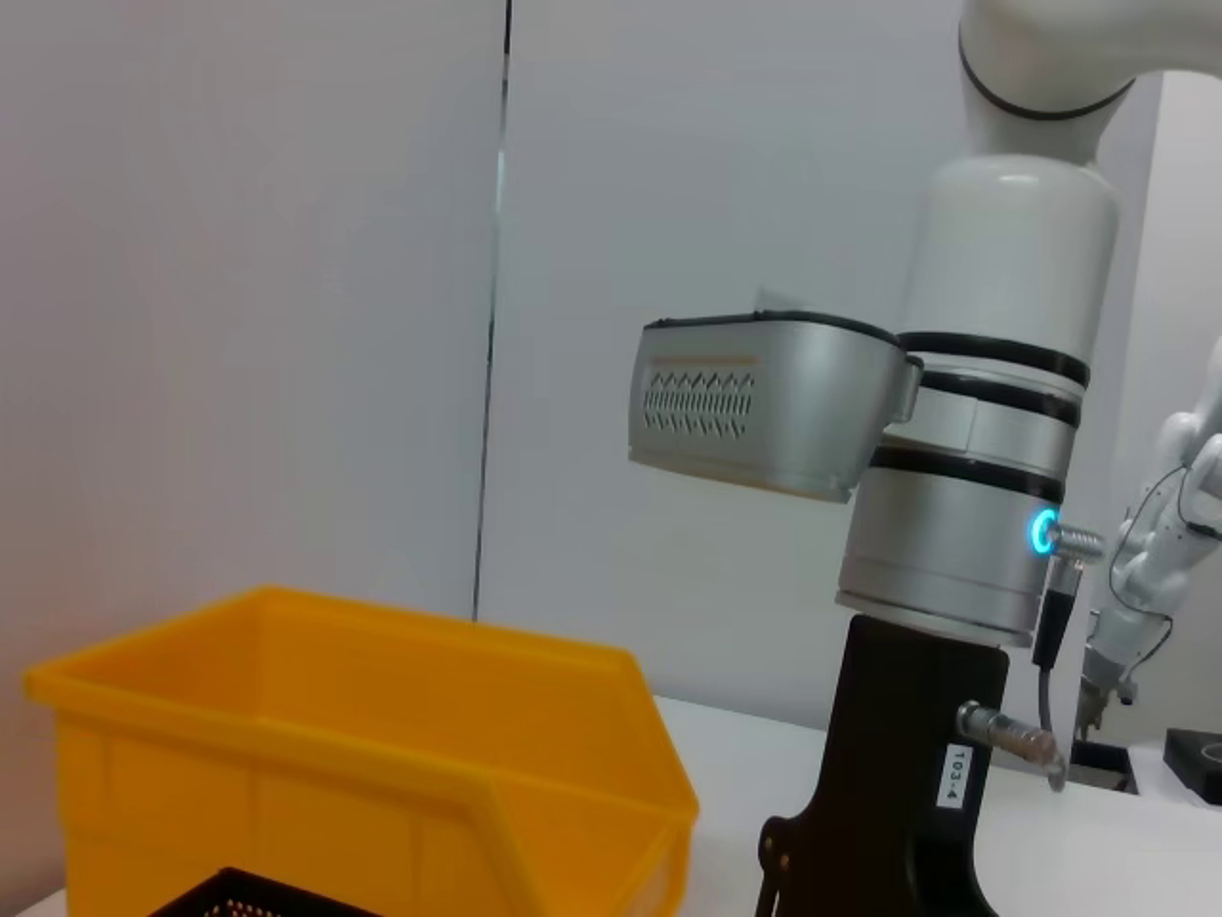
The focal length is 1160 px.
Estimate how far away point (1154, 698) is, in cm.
222.1
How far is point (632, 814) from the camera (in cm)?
47.7
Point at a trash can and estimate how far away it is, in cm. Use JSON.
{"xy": [384, 767], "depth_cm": 36.9}
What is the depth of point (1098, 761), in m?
2.23
